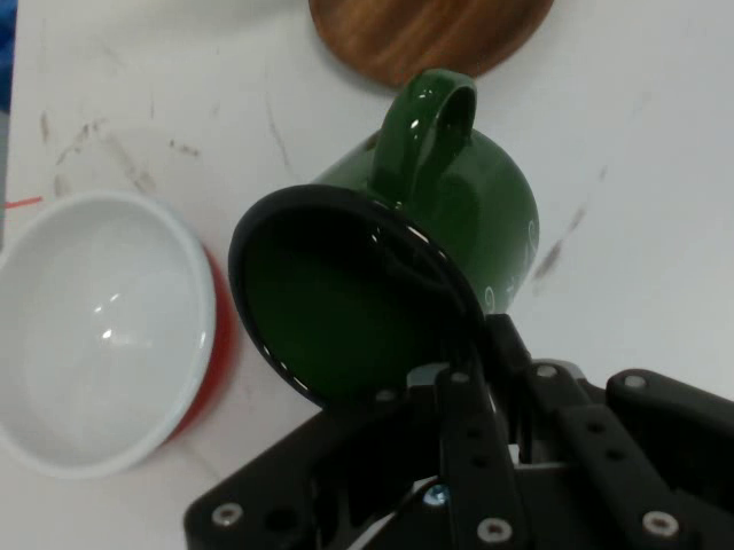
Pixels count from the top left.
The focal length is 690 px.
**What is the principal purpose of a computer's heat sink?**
Dissipating heat from components

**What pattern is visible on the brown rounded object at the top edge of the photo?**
Streaked wood grain

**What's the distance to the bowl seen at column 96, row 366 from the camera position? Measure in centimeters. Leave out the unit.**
39.9

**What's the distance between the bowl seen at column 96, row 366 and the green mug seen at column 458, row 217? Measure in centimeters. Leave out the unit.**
27.9

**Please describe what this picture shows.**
A black gripper is at the rim of a tilted green mug on a marked white surface, with a red bowl with a white interior to the left and a brown wooden object at the top.

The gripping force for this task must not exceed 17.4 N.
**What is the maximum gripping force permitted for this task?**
The maximum permitted gripping force is 17.4 N.

